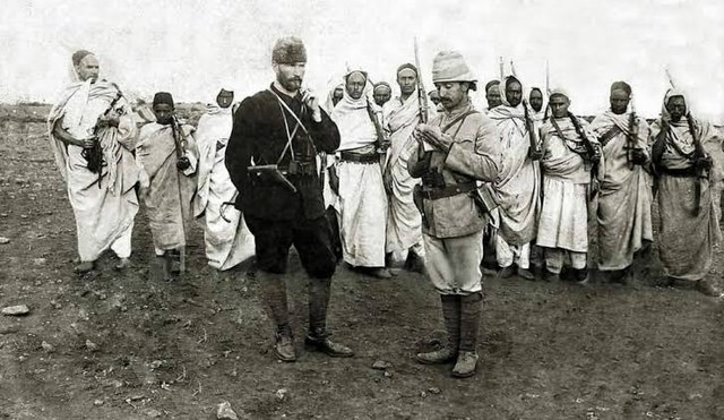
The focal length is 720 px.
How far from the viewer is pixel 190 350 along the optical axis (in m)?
5.25

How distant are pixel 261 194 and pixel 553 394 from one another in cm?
232

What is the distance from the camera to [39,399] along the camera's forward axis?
445 centimetres

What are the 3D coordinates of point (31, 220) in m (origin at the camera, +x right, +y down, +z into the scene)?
(-4.05, 0.12, 8.84)

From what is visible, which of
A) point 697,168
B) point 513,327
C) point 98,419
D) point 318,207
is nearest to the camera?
point 98,419

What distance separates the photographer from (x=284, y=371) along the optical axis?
4.86m

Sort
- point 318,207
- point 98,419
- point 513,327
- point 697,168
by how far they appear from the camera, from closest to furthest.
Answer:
point 98,419 < point 318,207 < point 513,327 < point 697,168

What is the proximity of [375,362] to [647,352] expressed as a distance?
2.14 metres

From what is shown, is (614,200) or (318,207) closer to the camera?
(318,207)

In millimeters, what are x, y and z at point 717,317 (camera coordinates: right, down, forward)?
(3171, 958, 6445)

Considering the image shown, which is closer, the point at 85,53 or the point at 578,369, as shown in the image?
the point at 578,369

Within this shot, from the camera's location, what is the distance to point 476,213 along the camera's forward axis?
4.86m

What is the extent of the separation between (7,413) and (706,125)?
6.71m

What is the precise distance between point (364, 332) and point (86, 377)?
2095 mm

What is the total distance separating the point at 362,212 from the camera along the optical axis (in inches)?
295

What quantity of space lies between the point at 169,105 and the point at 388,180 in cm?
233

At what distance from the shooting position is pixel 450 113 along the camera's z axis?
16.3 ft

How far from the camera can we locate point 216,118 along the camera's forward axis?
7445 millimetres

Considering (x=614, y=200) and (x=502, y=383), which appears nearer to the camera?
(x=502, y=383)

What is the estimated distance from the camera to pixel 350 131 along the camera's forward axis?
24.3ft

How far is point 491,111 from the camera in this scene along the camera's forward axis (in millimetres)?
7688

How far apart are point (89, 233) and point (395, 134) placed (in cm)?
319

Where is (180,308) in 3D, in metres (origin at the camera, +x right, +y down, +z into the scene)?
(-1.54, 0.83, 6.12)
